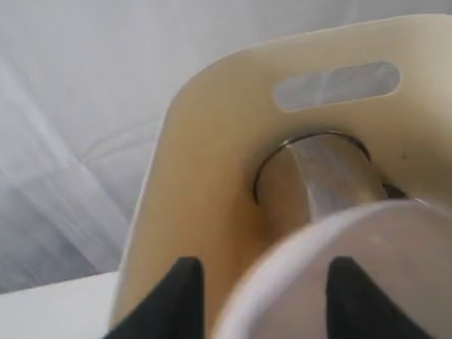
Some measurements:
<question>To centre the round white bowl near (384, 305) in a zoomed-in view, which direction should the view window pan, left or right?
Options: right | left</question>
<answer>right</answer>
<question>If this photo were rotated 360 degrees, which side would the round white bowl near (384, 305) be on, right or left?
Options: right | left</question>
<answer>right</answer>
